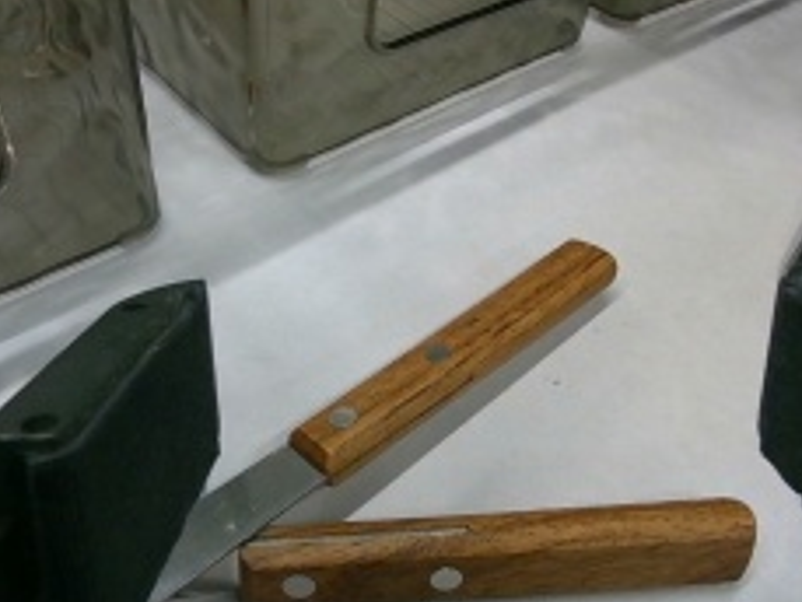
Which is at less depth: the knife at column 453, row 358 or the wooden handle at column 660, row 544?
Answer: The wooden handle
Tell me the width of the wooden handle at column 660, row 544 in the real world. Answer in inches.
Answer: 0.6 in
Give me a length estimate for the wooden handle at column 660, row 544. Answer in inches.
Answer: 3.8 in
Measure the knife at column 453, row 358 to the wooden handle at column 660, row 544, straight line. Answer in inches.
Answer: 2.2 in
